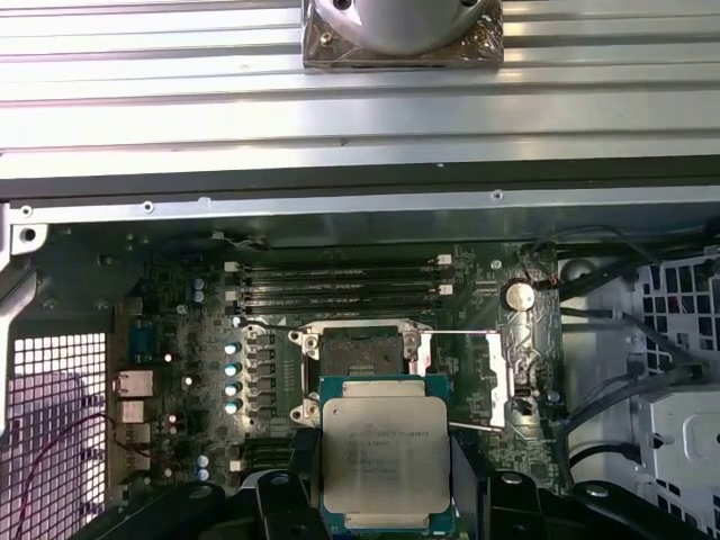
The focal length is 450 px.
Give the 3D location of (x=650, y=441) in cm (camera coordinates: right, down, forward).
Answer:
(15.5, 8.8, 23.3)

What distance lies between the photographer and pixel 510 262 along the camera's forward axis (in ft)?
1.052

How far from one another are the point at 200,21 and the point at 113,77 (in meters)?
0.084

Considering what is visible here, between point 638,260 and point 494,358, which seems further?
point 638,260

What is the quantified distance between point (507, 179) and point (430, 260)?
0.482 feet

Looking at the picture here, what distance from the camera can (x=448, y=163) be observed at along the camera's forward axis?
0.174 metres

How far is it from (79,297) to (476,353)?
0.819ft

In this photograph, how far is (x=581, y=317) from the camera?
13.04 inches

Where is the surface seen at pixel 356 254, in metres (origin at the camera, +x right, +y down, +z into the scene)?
(-0.001, -0.015, 0.322)

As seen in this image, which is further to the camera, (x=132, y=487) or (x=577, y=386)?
(x=577, y=386)

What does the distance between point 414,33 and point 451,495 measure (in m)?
0.308

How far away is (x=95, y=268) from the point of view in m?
0.236

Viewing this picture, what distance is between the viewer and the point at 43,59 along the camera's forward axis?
35.8 cm

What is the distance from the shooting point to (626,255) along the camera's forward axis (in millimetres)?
328

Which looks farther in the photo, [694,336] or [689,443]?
[694,336]

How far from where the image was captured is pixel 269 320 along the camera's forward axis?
0.320 meters

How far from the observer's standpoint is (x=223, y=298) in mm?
323

